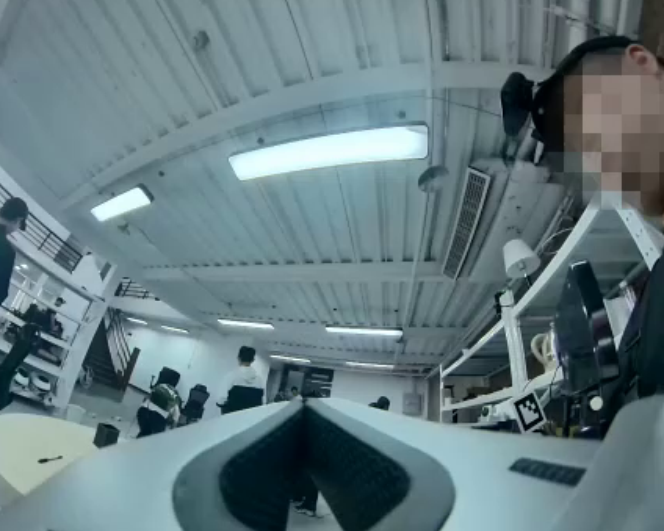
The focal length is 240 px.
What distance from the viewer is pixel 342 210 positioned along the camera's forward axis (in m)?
2.17

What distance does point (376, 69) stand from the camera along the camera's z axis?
1.11 meters

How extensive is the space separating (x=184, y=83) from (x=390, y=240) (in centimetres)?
224.3

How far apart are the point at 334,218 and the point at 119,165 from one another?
2.13 metres

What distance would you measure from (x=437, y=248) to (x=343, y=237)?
100.5 centimetres

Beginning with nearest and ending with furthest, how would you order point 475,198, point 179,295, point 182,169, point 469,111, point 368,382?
point 469,111, point 475,198, point 182,169, point 179,295, point 368,382

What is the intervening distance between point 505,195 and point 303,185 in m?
1.53

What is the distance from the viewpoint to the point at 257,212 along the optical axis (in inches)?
89.50

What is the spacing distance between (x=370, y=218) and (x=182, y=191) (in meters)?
1.90

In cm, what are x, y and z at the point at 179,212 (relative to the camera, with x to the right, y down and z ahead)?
(-172.2, -63.7, 233.5)

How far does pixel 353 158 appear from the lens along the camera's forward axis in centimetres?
130.1

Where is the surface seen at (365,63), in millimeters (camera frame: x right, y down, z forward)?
(228, -1169, 1155)

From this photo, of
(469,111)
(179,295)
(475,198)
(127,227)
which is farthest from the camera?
(179,295)

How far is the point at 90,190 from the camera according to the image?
5.909 feet

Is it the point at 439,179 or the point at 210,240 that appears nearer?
the point at 439,179

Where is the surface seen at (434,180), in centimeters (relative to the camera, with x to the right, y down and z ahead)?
(61.1, -49.9, 134.0)

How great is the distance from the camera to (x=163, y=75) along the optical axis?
1147 millimetres

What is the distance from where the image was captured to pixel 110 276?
10.008ft

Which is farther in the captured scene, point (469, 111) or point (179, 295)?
point (179, 295)

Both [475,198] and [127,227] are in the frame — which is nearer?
[475,198]

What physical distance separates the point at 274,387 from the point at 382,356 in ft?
9.19

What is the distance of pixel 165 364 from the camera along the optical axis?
4875 millimetres

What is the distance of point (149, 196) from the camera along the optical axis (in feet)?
5.50
